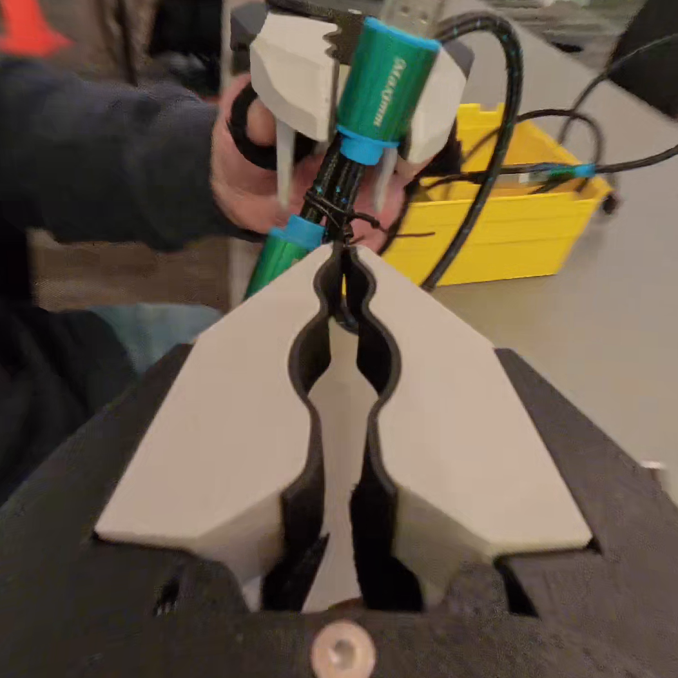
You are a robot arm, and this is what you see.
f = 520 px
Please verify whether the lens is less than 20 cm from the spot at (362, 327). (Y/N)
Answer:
Y.
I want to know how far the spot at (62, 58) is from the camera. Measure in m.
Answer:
Roughly 2.894 m from the viewpoint.
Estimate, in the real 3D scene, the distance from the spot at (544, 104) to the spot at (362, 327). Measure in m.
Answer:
Looks like 0.951 m.
